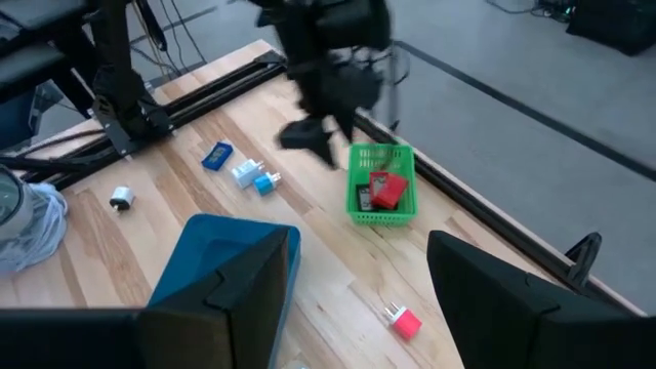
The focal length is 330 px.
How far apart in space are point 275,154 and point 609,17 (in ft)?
9.239

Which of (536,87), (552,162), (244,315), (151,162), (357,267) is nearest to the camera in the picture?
(244,315)

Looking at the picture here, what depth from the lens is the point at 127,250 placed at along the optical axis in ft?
1.895

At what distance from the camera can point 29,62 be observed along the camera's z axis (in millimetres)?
847

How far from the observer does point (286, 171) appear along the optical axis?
0.662m

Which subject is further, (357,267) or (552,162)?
(552,162)

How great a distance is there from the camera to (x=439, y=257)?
9.7 centimetres

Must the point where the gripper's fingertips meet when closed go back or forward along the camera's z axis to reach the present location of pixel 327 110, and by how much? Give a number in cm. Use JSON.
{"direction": "forward", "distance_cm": 32.2}

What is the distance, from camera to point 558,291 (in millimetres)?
66

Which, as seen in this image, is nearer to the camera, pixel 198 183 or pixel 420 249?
pixel 420 249

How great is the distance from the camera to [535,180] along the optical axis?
1.688m

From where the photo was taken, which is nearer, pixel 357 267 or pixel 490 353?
pixel 490 353

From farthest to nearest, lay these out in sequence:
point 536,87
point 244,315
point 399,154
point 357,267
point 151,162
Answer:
point 536,87 → point 151,162 → point 399,154 → point 357,267 → point 244,315

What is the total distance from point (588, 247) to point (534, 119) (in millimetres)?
1751

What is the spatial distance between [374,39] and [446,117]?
1802 millimetres

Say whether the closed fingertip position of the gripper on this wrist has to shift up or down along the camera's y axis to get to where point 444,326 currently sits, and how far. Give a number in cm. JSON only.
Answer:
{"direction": "down", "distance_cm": 18.3}

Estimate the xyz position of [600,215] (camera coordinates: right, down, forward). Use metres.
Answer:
(1.280, 0.138, 1.549)

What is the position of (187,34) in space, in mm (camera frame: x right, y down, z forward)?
(-1123, -1215, 2644)

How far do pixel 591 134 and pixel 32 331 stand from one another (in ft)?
7.840

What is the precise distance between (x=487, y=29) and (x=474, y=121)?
1078 millimetres

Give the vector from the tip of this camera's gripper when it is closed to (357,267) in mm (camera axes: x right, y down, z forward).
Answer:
(37, 111, 428)

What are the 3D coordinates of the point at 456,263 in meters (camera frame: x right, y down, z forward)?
(0.033, 0.020, 0.086)

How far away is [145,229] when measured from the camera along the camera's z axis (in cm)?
60.1

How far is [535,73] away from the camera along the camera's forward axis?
221.1 centimetres

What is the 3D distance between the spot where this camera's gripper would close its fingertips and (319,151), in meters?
0.342

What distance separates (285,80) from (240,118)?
16.2 cm

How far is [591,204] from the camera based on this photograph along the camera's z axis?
158.9 centimetres
